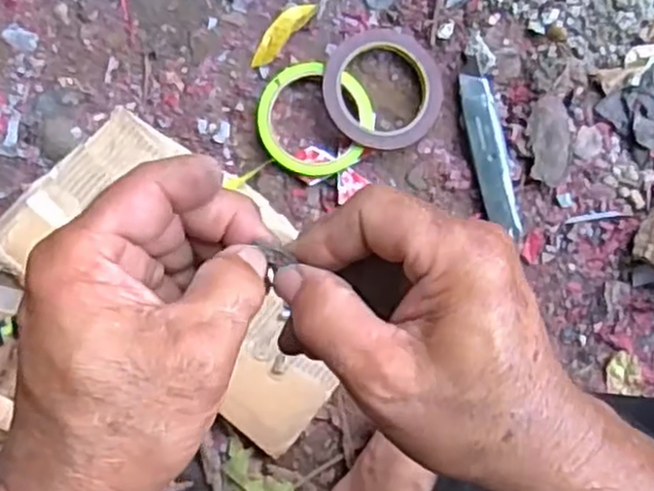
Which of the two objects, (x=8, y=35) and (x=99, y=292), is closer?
(x=99, y=292)

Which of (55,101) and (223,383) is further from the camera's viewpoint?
(55,101)

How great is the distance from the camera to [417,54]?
2.077 feet

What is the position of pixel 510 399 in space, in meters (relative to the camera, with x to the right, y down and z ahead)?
(0.058, 0.049, 0.230)

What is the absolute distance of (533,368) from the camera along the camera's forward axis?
0.235 m

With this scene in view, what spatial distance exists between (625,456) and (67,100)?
0.528m

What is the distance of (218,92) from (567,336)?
39.0 centimetres

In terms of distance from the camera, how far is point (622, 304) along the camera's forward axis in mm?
682

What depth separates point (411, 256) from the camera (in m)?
0.235

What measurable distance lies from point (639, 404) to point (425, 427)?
0.811ft

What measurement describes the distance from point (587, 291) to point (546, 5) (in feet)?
0.871

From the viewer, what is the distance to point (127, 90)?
62.5 centimetres

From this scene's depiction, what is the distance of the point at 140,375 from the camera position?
0.705 feet

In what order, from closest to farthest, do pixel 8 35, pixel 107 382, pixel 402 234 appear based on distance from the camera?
pixel 107 382, pixel 402 234, pixel 8 35

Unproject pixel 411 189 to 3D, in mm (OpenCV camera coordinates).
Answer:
(76, -51, 653)

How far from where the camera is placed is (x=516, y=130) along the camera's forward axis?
0.655 m

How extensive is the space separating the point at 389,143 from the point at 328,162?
5.5 centimetres

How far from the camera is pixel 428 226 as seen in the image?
235 mm

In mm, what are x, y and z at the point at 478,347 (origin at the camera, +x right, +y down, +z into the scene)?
(47, 32, 226)

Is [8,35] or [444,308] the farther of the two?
[8,35]

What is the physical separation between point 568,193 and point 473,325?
0.480 meters

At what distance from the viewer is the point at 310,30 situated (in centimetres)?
63.7

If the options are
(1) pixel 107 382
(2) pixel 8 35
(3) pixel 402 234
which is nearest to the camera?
(1) pixel 107 382
